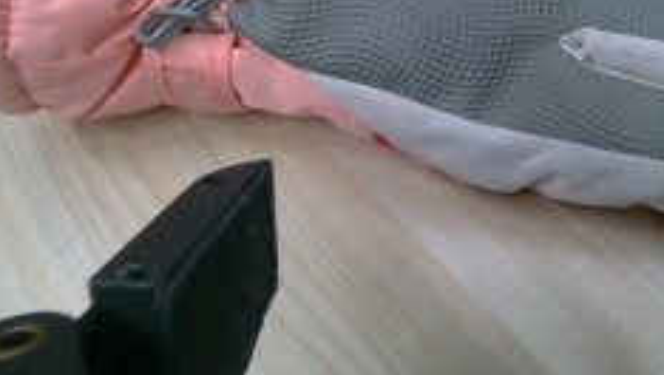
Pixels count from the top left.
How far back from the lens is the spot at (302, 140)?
Estimated at 16 centimeters.
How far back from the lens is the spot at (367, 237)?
Estimated at 15 centimeters.
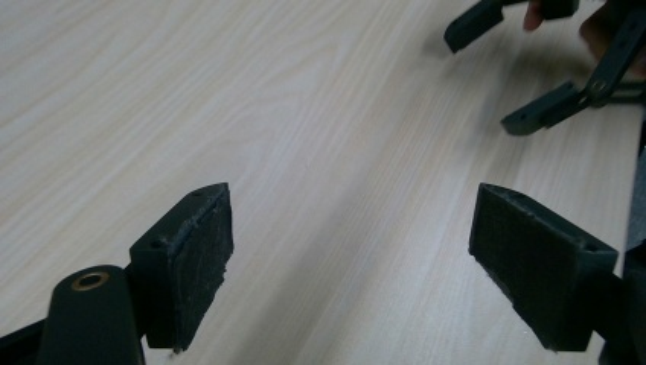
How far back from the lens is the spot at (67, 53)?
Estimated at 23 centimeters.
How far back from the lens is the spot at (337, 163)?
Estimated at 21 centimeters.
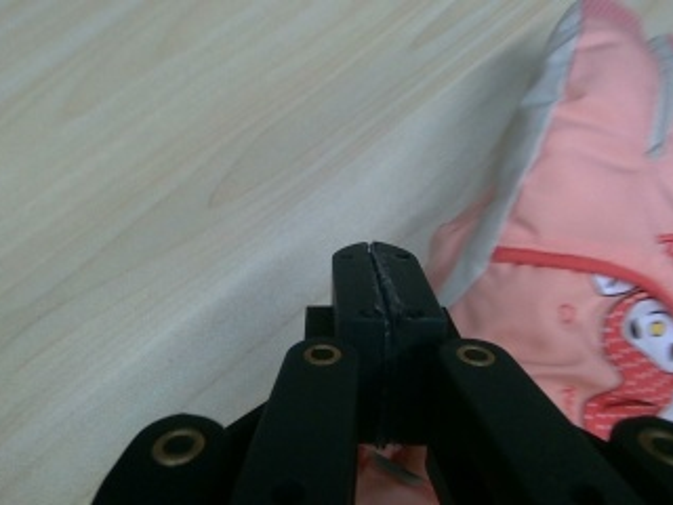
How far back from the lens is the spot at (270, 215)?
Estimated at 16 centimeters.
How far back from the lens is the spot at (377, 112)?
Estimated at 17 centimeters.
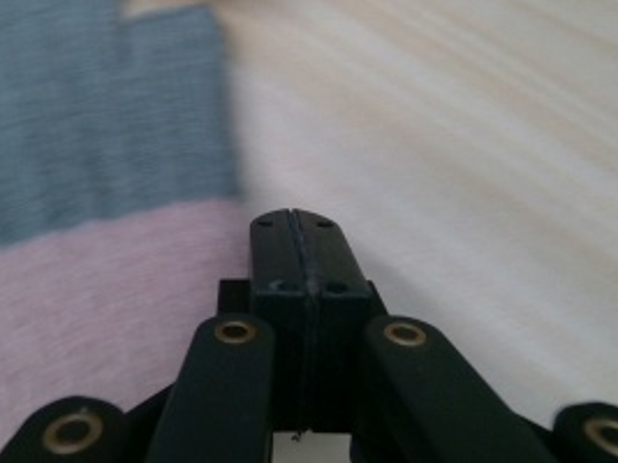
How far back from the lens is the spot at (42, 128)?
Estimated at 13 centimeters.
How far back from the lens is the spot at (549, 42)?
Estimated at 16 centimeters.
